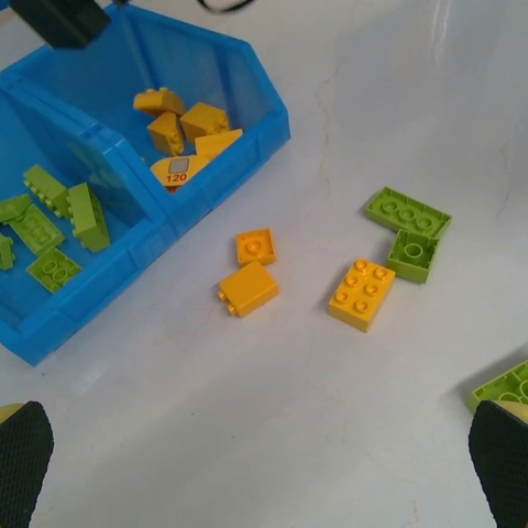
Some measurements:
Query: To switch this shot from landscape to portrait, suppose you rotate it a quarter turn to the right, clockwise. Would the small lime green plastic brick at <51, 268> then sit below or above the green lego at <394, 209>?
Result: above
Query: If a sideways scanning beam hits the green lego at <394, 209> after the small lime green plastic brick at <51, 268>, is it travelling toward the left or right?
Result: right
